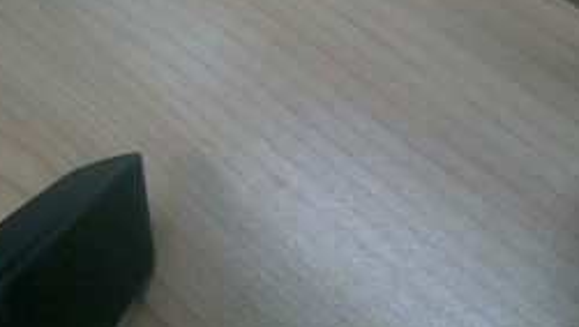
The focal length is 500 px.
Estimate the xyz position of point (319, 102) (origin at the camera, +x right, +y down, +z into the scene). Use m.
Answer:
(0.006, -0.011, 0.089)

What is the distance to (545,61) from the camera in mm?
87

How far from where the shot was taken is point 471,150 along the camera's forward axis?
0.268ft

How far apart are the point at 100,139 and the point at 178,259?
2.7 cm

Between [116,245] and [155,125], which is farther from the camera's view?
[155,125]

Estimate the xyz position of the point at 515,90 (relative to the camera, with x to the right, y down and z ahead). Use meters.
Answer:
(0.040, -0.013, 0.085)

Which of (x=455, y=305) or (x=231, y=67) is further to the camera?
(x=231, y=67)

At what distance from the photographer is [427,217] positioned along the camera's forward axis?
0.257ft

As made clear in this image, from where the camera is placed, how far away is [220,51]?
9.7 centimetres

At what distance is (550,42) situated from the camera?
88 millimetres

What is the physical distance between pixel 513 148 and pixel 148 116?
0.064 m

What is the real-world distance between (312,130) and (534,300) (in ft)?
0.145

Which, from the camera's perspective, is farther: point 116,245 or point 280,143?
point 280,143

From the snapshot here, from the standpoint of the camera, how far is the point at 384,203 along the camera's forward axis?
80mm

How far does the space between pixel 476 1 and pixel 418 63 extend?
0.063 feet

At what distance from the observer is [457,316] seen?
0.236 ft

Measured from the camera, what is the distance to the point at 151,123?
0.092 m

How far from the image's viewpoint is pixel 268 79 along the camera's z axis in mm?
93

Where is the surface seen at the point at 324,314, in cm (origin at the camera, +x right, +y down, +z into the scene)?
(0.5, 2.2, 7.5)

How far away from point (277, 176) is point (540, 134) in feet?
0.148
